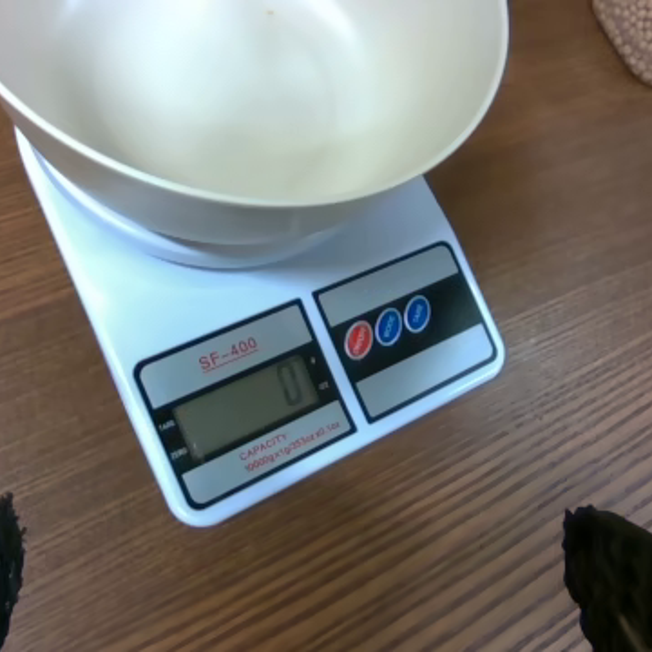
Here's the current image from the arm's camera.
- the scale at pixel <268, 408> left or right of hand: Left.
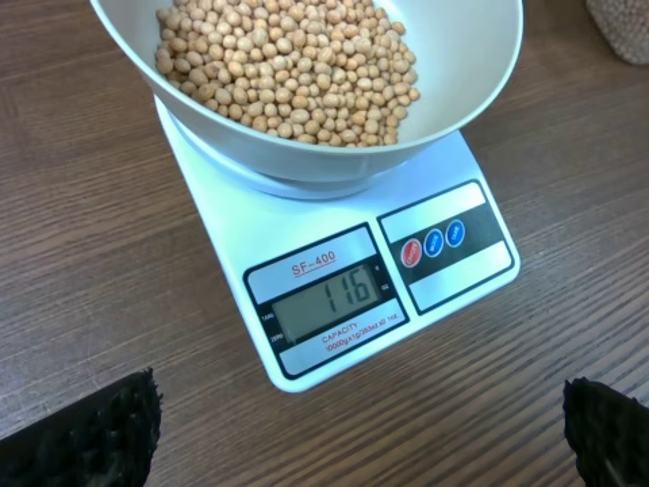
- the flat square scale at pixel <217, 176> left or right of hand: Left.
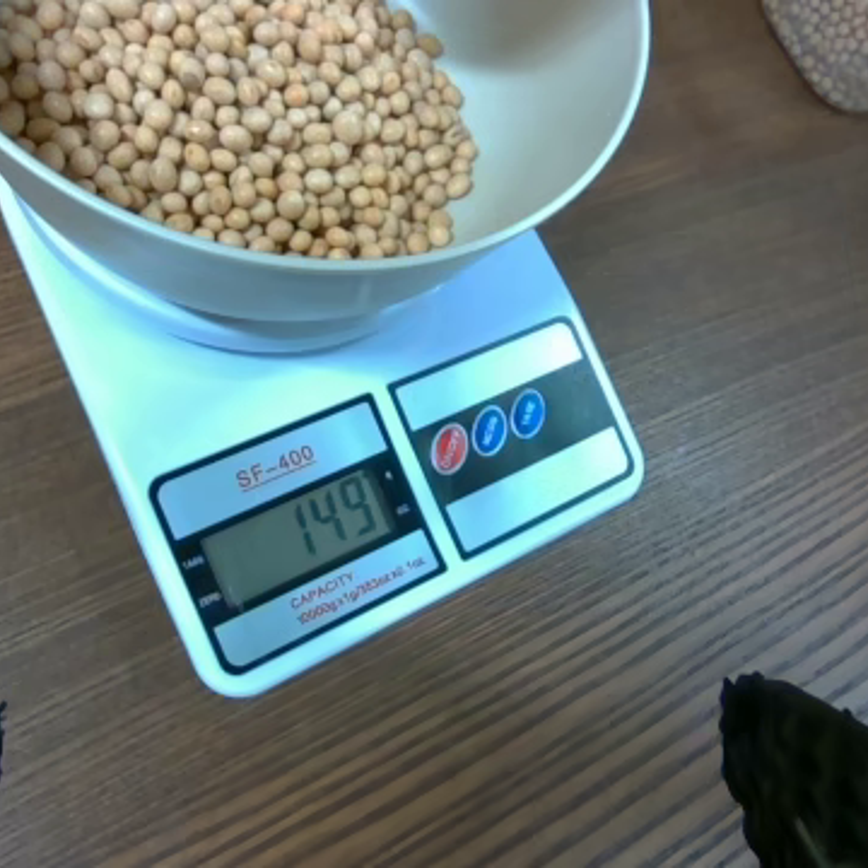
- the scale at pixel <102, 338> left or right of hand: Left.
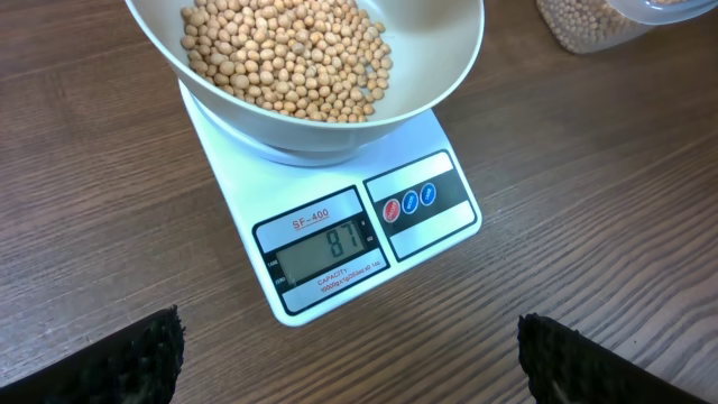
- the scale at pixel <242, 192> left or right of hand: Left.
